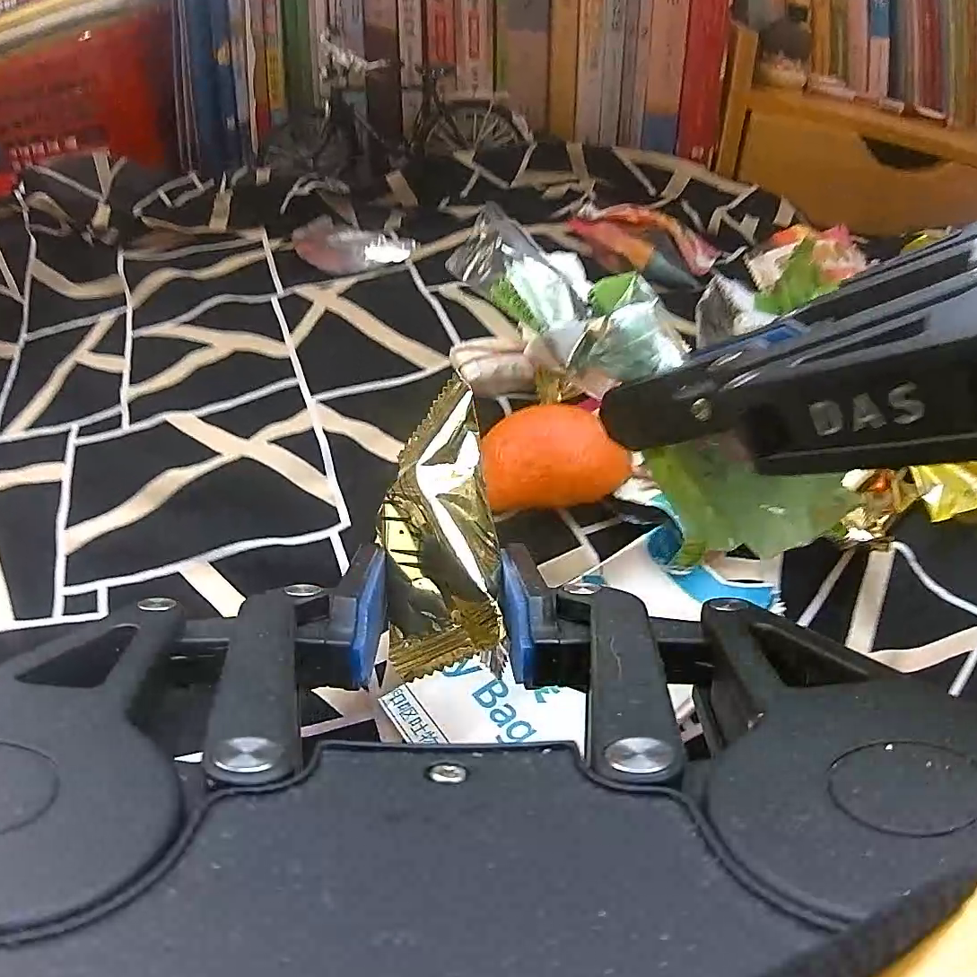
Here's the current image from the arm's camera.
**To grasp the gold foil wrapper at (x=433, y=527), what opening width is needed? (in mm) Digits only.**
28

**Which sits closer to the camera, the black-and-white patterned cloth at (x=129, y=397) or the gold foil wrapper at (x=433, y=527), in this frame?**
gold foil wrapper

